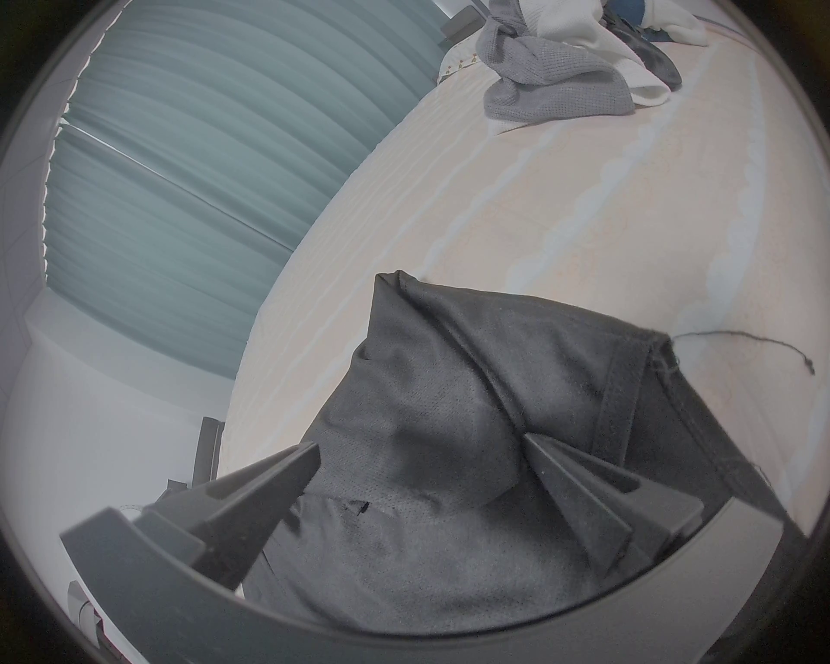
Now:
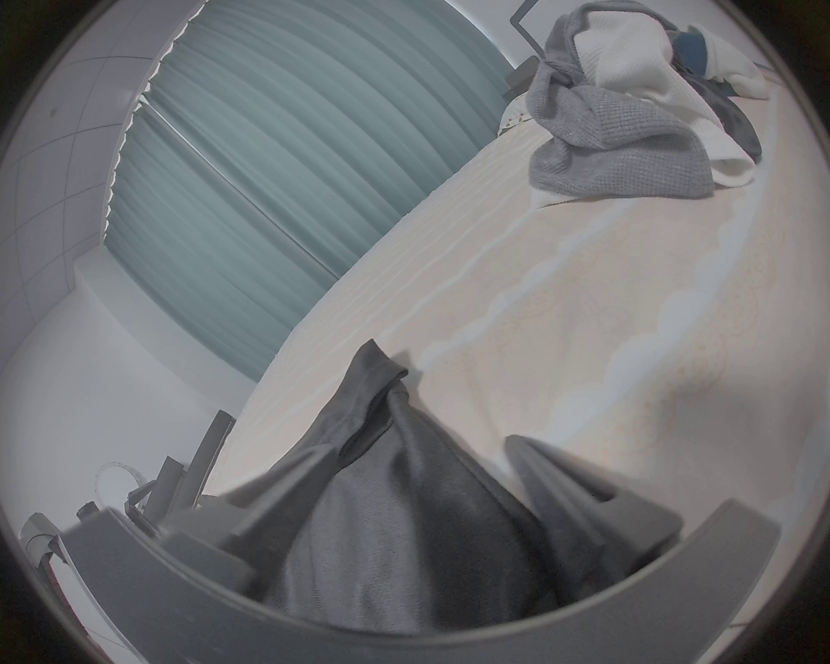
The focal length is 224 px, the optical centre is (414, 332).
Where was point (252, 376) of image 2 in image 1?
[230, 374]
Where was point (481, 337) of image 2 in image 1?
[474, 223]
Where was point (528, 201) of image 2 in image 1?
[486, 130]
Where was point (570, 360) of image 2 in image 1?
[546, 214]
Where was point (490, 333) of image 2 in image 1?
[480, 218]
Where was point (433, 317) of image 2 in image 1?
[424, 227]
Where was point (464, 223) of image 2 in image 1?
[427, 158]
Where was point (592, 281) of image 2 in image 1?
[549, 170]
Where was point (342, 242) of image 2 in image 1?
[293, 214]
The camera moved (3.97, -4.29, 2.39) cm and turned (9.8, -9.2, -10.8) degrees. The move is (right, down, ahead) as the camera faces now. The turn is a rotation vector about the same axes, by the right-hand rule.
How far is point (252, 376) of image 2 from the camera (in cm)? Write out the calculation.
Match in image 1: (230, 374)
Lens distortion: too large to triangulate
Depth ≈ 207.7 cm
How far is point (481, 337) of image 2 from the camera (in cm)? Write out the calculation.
Match in image 1: (474, 223)
Lens distortion: too large to triangulate
Depth ≈ 12.2 cm
